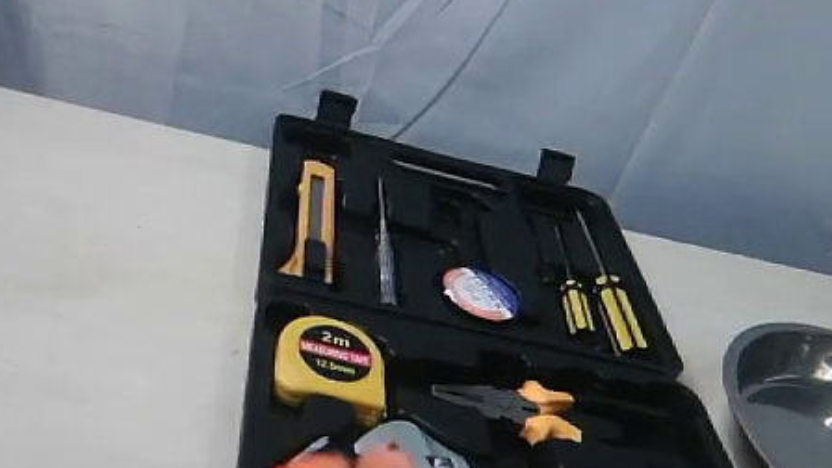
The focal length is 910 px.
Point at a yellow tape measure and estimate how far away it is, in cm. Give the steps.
Pixel: (327, 355)
Opposite edges: (276, 352), (382, 380)
Apparent size = sqrt((382 - 276)^2 + (380 - 352)^2) = 110 px
True size ≈ 5.6 cm
Distance from the camera = focal length * true size / apparent size = 910 * 5.6 / 110 = 46.3 cm
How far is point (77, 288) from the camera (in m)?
0.511
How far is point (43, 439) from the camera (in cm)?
42.3
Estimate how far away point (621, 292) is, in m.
0.625
